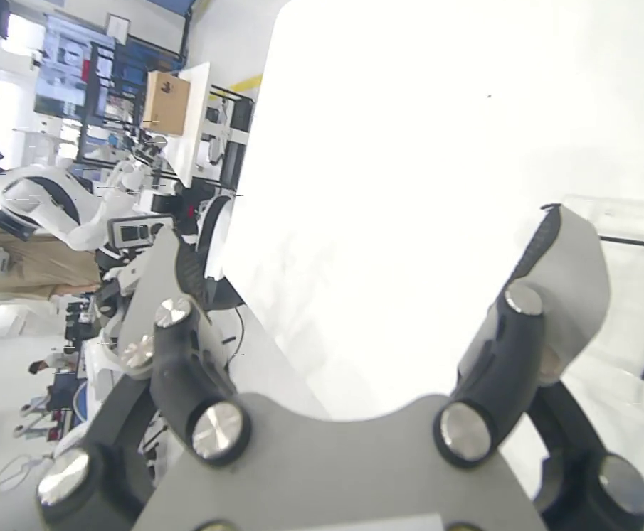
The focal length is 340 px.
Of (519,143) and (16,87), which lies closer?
(519,143)

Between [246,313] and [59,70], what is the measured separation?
3966mm

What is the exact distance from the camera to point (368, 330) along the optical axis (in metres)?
0.349

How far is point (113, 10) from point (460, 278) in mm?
5366

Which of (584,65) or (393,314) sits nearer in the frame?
(584,65)

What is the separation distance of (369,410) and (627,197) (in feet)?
0.935

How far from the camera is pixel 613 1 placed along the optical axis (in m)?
0.160

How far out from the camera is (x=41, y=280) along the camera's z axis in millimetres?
2342

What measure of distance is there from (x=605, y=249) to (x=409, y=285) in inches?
6.15

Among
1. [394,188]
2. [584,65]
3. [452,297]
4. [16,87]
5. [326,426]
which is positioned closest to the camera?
[326,426]

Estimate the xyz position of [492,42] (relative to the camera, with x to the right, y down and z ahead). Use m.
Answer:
(0.145, -0.187, 0.226)

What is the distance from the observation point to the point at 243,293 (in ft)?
2.101

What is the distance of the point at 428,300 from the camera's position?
0.939 ft

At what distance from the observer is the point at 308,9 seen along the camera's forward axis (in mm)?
489

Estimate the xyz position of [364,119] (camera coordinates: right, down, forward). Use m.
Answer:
(0.057, -0.179, 0.360)

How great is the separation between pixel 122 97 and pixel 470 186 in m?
3.875

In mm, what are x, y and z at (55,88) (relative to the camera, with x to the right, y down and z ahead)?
(-3194, -2173, 3877)

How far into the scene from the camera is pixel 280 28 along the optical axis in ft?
1.907

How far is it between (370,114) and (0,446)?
529.9 centimetres

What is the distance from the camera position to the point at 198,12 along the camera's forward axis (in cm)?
391.1

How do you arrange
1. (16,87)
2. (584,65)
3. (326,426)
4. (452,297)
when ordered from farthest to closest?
(16,87) > (452,297) > (584,65) > (326,426)

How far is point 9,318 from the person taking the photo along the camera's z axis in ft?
14.811

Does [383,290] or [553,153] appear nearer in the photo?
[553,153]
